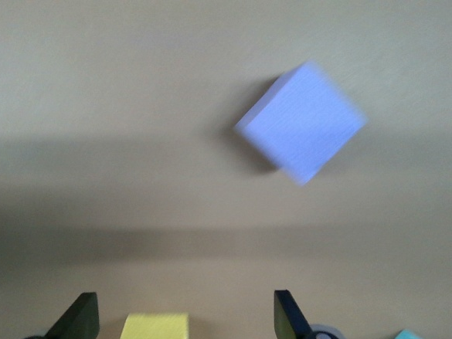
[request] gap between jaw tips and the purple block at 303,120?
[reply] Roughly 5.3 in
